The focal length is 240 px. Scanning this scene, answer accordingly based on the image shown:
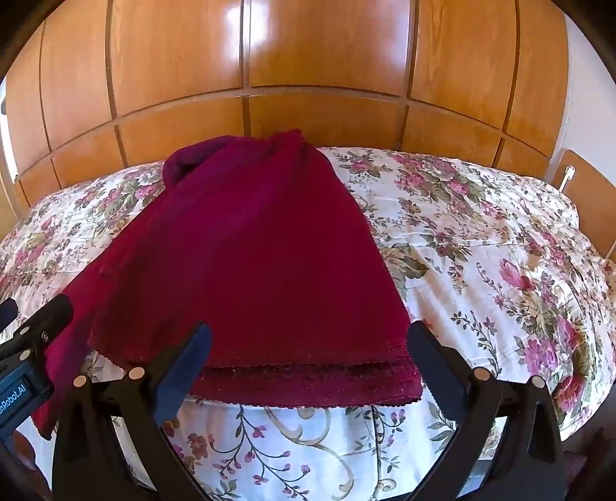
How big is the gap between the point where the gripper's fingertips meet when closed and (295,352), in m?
0.018

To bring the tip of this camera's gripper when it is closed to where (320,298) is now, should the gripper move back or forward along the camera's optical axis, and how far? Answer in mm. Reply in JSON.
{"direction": "forward", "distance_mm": 32}

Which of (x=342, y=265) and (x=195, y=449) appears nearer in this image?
(x=195, y=449)

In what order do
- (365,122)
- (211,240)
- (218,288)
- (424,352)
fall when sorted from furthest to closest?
1. (365,122)
2. (211,240)
3. (218,288)
4. (424,352)

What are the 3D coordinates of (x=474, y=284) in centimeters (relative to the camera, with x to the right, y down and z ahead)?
(18.7, 2.9, 21.7)

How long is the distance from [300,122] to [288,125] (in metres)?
0.032

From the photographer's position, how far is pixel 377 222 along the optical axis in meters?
0.287

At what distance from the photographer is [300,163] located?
12.63 inches

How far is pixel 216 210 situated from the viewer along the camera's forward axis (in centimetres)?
23.0

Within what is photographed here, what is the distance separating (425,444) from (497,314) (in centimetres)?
15.6

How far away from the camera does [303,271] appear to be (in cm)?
18.2

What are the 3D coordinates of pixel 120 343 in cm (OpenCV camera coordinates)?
(-15.1, 6.8, 13.9)

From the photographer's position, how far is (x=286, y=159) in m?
0.312

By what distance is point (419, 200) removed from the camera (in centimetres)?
35.2

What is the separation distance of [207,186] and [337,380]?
240mm

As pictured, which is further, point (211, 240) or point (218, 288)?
point (211, 240)

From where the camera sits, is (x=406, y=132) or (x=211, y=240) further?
(x=406, y=132)

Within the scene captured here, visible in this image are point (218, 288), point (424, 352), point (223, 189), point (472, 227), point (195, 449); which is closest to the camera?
point (424, 352)

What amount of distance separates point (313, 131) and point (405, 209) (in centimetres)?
34.2

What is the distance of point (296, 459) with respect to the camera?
0.113 m

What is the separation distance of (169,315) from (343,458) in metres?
0.164

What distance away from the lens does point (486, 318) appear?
0.184 meters

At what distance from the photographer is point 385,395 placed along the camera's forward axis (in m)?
0.109

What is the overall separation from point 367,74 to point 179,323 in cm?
60.3

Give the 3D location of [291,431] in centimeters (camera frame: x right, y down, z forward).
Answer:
(-1.1, 11.3, 12.7)

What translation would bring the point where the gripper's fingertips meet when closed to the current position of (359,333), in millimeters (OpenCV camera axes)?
(30, 8, 5)

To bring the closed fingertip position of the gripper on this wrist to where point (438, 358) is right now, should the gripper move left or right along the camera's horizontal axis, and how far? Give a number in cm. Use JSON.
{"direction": "right", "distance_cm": 4.9}
